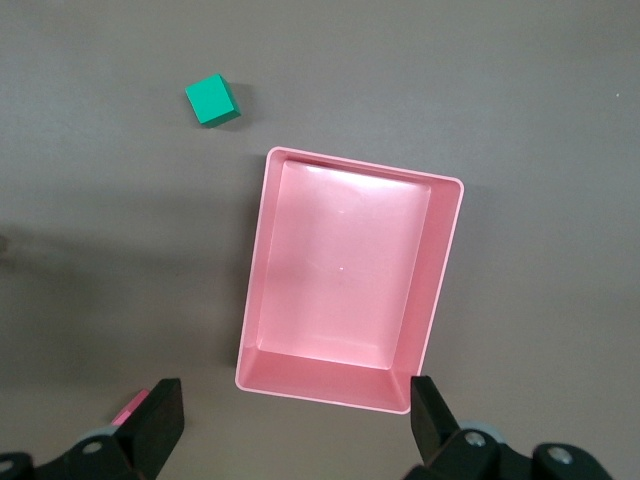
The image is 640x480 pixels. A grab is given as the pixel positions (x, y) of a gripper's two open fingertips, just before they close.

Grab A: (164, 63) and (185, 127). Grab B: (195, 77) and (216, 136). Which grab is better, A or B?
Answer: B

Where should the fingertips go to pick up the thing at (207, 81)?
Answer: [[192, 113], [240, 93]]

